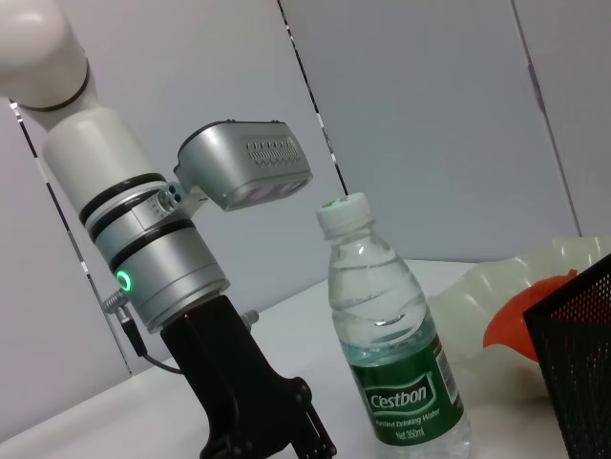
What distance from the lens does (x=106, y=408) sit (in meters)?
0.696

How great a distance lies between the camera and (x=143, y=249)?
33.7cm

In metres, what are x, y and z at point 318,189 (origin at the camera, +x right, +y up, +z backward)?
(0.010, 0.065, -0.917)

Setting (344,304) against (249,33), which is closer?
(344,304)

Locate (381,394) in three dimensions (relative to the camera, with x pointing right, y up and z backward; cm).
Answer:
(4.1, -9.7, -34.3)

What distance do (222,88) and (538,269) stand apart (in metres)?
0.537

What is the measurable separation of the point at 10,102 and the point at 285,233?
16.33 inches

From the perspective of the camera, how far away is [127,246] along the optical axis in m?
0.336

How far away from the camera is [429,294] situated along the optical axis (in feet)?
2.228

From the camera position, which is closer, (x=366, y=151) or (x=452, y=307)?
(x=452, y=307)

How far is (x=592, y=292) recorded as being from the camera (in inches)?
11.49

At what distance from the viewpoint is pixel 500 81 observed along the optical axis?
59.3 centimetres

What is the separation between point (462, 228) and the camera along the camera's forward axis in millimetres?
731

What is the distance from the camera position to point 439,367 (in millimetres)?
346

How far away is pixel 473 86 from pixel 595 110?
14.1cm

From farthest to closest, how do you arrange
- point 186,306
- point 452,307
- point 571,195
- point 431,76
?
point 431,76 > point 571,195 > point 452,307 > point 186,306

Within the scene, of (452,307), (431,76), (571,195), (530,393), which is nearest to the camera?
(530,393)

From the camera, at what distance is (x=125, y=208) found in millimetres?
339

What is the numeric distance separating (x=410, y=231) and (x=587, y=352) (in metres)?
0.584

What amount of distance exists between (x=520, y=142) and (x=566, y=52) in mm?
107

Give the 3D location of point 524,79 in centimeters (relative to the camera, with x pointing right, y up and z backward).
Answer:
(20.7, 14.7, -56.9)

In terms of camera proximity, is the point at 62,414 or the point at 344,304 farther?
the point at 62,414

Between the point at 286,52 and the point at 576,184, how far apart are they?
49.3 cm
